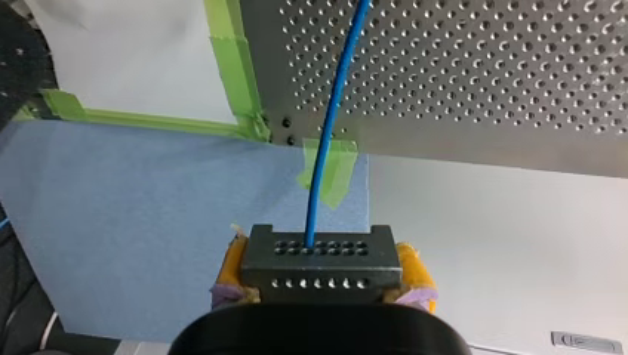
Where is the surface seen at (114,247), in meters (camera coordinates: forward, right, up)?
(0.813, -0.365, -0.105)

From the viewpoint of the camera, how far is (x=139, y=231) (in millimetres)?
786

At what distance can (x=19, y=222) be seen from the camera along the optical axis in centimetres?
81.5

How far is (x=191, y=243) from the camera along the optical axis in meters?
0.786

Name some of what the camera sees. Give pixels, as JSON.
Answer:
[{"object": "black connector", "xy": [322, 262]}, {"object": "blue cable", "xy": [333, 111]}]

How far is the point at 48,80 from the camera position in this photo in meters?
0.603

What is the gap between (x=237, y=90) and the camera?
537 millimetres

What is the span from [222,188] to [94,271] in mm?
339

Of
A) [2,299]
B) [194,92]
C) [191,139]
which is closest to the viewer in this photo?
[194,92]

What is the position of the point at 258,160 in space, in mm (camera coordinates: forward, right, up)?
(682, -88, 45)

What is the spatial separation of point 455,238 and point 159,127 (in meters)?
0.579

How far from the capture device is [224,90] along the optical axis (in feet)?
1.789

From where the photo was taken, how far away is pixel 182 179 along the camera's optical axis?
721 millimetres

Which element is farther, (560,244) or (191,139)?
(560,244)

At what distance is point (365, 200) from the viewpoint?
66.0 cm

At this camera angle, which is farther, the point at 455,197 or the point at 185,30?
the point at 455,197

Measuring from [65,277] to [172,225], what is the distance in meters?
0.280

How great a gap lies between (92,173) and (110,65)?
0.782 ft
